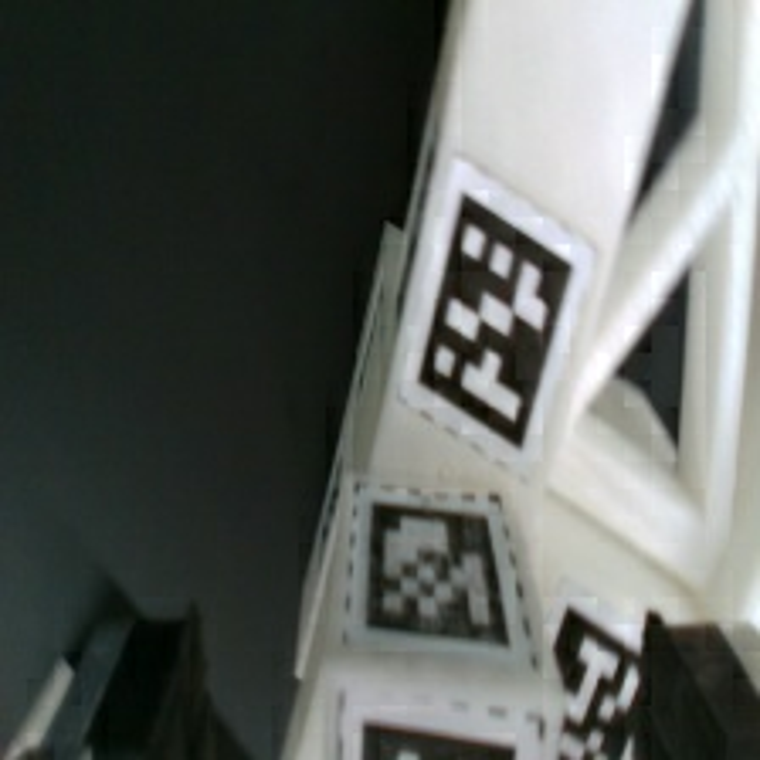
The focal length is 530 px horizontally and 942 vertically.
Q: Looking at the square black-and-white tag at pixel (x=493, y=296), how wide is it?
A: 26 millimeters
